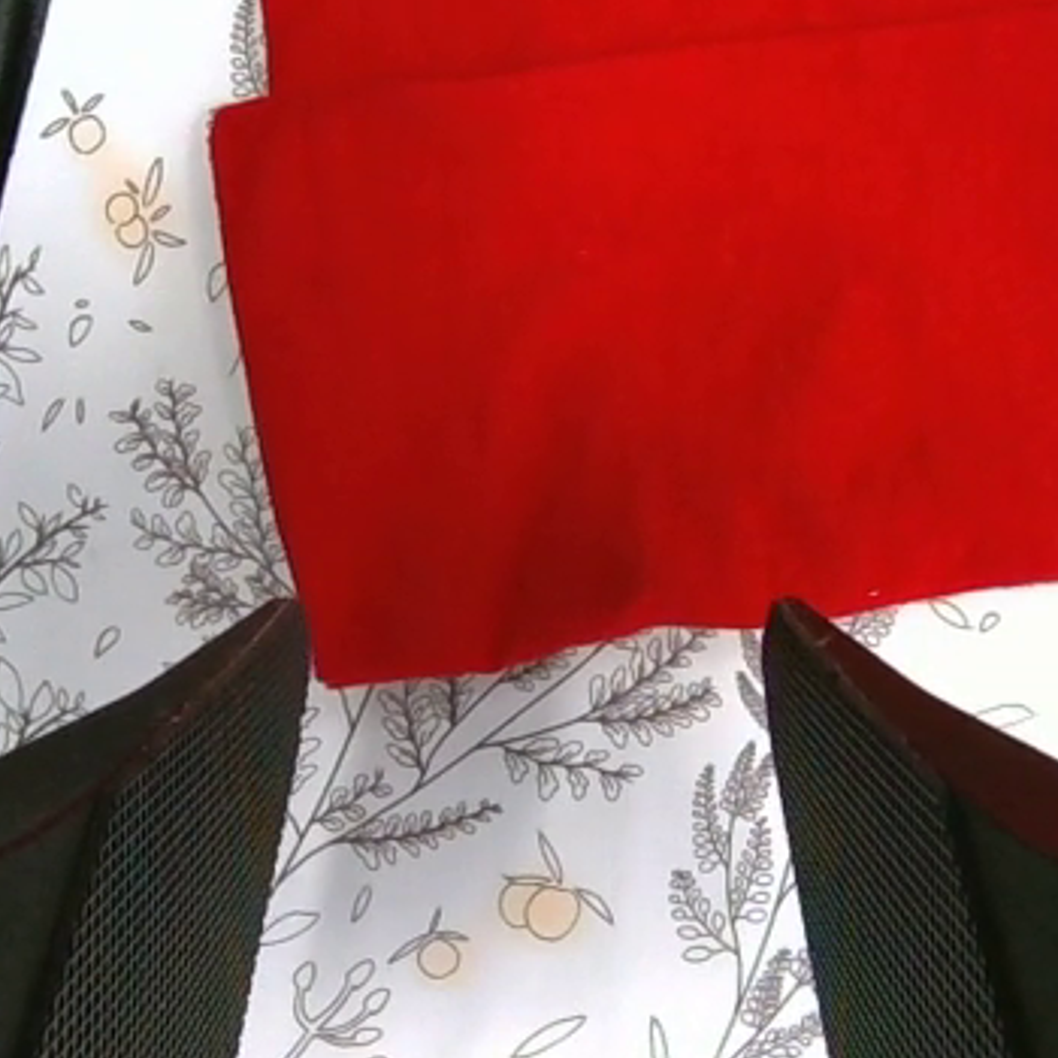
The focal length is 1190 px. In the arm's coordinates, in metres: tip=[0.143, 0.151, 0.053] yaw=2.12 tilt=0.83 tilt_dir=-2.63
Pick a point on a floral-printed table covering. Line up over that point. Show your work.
Floral-printed table covering: pixel (536, 971)
Going straight down, the gripper lands at: (523, 583)
Offset right in the image ≈ 0.003 m
Offset up in the image ≈ -0.066 m
Image right, in the arm's axes = (cos(yaw), sin(yaw)) = (cos(2.12), sin(2.12)) = (-0.522, 0.853)
Image up, in the arm's axes = (-sin(yaw), cos(yaw)) = (-0.853, -0.522)
Move = offset right × image right + offset up × image up = 0.003 × (-0.522, 0.853) + (-0.066) × (-0.853, -0.522) = (0.055, 0.037) m
Goal = tip + move = (0.143, 0.151) + (0.055, 0.037) = (0.198, 0.188) m
Distance to move = √(0.055² + 0.037²) = 0.066 m
Lined up before the move (within 0.02 m)? 0.066 ≥ 0.02, so no
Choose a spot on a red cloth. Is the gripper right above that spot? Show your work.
Red cloth: pixel (832, 170)
Going straight down, the gripper lands at: (523, 583)
Offset right in the image ≈ 0.048 m
Offset up in the image ≈ 0.065 m
Image right, in the arm's axes = (cos(yaw), sin(yaw)) = (cos(2.12), sin(2.12)) = (-0.522, 0.853)
Image up, in the arm's axes = (-sin(yaw), cos(yaw)) = (-0.853, -0.522)
Move = offset right × image right + offset up × image up = 0.048 × (-0.522, 0.853) + 0.065 × (-0.853, -0.522) = (-0.081, 0.007) m
Goal = tip + move = (0.143, 0.151) + (-0.081, 0.007) = (0.062, 0.158) m
Distance to move = √((-0.081)² + 0.007²) = 0.081 m
Lined up (within 0.02 m)? 0.081 ≥ 0.02, so no
